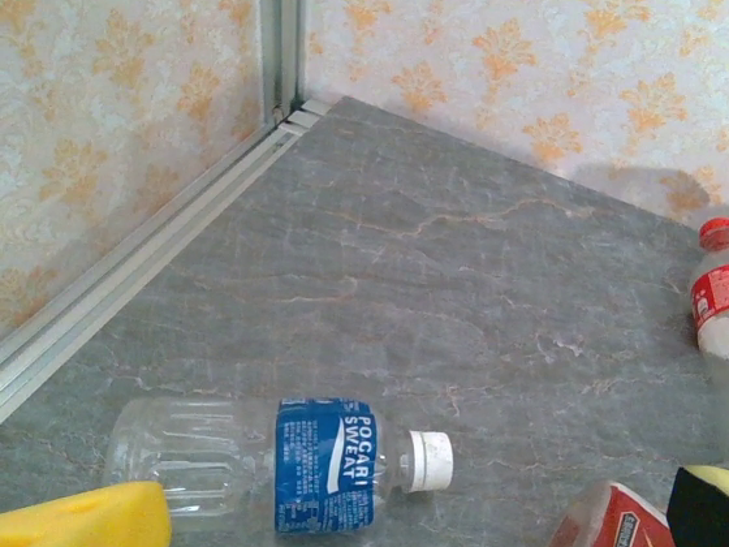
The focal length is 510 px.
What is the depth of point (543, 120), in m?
0.50
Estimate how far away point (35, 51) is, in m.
0.30
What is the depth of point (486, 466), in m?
0.31
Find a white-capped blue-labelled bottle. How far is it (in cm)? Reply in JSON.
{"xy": [300, 465], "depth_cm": 23.1}
